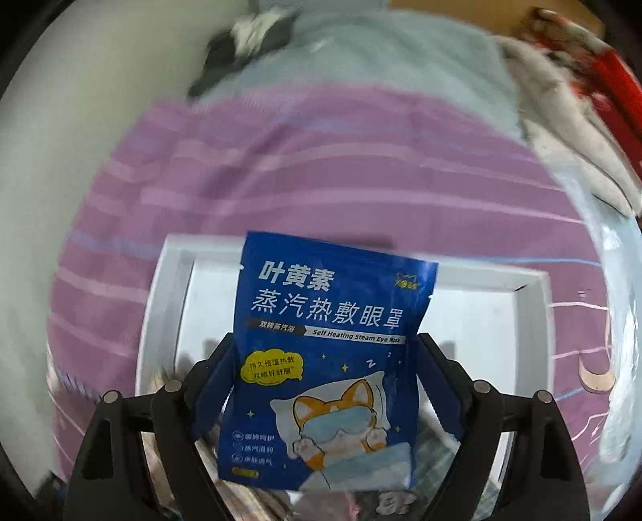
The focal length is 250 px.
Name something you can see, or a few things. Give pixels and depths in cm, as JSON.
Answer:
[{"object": "white tray", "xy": [168, 280], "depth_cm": 13.7}, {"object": "blue steam eye mask pack", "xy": [329, 353], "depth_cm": 9.7}]

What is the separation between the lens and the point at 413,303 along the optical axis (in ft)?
0.341

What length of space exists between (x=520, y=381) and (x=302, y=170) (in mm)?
232

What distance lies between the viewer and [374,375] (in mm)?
99

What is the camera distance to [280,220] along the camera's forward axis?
165 millimetres

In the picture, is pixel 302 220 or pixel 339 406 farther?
pixel 302 220

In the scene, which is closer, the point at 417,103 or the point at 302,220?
the point at 302,220

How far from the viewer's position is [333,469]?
82 millimetres

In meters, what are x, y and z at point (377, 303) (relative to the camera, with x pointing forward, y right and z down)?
(0.100, 0.021, 0.014)

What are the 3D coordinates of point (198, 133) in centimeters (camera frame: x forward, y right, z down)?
(17.1, -11.2, -11.9)

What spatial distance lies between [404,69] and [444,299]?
0.385 meters

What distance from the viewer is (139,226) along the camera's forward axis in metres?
0.146

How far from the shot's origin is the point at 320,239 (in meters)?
0.155

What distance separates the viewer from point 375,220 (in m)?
0.154

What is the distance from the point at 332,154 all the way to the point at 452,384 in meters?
0.168

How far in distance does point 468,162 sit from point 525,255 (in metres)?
0.093

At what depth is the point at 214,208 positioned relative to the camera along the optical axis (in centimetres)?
16.7

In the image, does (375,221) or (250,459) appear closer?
(250,459)
